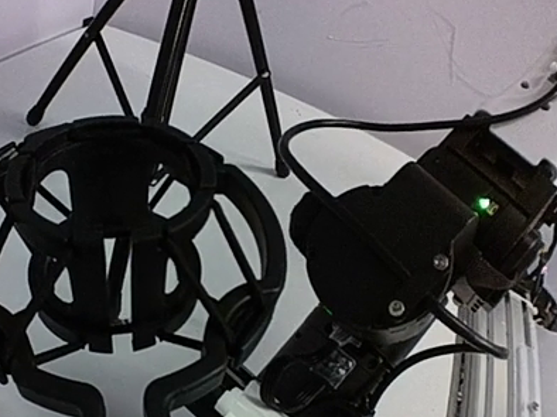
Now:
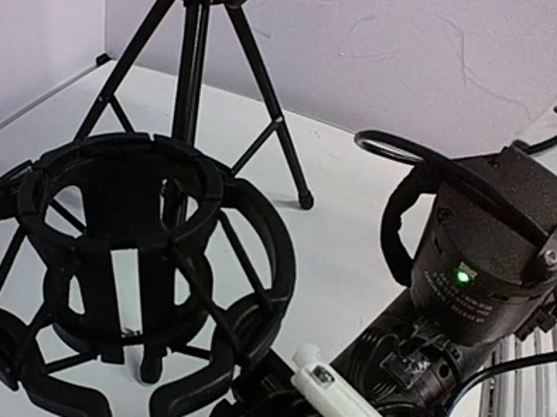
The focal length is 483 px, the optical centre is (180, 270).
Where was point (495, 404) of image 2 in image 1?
[465, 389]
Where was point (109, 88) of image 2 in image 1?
[95, 24]
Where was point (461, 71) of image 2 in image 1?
[448, 66]
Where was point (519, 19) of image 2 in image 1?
[511, 20]
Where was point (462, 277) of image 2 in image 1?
moved
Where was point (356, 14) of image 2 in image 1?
out of view
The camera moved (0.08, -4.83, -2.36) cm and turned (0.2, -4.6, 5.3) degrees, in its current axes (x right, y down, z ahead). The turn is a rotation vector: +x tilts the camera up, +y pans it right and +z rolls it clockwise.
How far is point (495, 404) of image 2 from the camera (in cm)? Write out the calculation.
Same point in image 1: (465, 389)
Lens distortion: too large to triangulate
Estimated depth ≈ 40.0 cm
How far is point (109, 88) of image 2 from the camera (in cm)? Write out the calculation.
Same point in image 1: (95, 24)
Lens distortion: too large to triangulate
Estimated depth ≈ 44.4 cm
